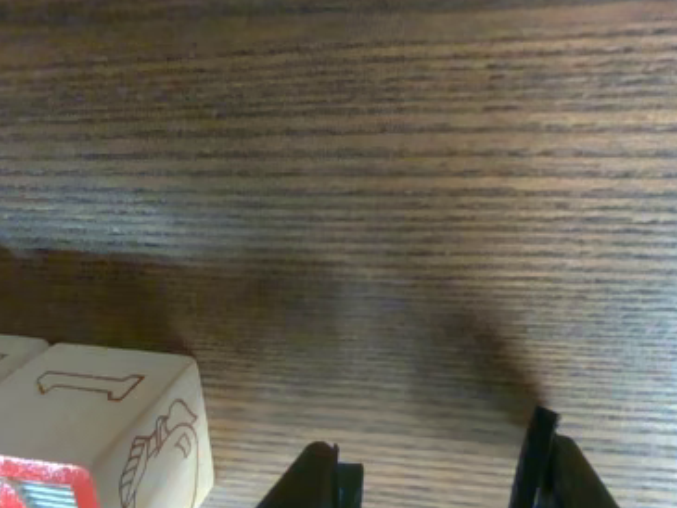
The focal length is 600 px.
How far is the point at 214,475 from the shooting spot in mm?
122

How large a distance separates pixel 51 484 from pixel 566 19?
0.095 meters

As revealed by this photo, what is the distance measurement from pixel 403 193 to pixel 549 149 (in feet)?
0.073

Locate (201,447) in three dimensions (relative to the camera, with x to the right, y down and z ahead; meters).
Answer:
(-0.025, 0.035, 0.113)

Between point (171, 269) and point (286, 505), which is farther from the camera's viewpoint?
point (171, 269)

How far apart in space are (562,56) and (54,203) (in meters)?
0.086

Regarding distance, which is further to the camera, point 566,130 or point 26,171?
point 26,171

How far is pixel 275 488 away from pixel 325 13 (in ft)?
0.207

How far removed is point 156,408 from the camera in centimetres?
10.0

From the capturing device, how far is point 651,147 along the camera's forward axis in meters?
0.078

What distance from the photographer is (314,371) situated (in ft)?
0.349

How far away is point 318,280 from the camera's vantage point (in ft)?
0.327

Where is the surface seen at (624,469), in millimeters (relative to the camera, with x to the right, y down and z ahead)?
(48, 36, 96)

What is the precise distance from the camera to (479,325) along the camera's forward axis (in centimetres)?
9.4

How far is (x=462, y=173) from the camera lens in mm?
87

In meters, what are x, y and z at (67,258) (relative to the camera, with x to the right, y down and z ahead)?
(-0.048, 0.001, 0.112)

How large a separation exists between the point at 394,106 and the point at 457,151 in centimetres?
1.1

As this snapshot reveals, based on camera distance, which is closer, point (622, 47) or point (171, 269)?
point (622, 47)

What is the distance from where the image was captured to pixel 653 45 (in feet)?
0.242

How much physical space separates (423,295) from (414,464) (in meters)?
0.034

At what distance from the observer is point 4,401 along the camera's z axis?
10.2 cm
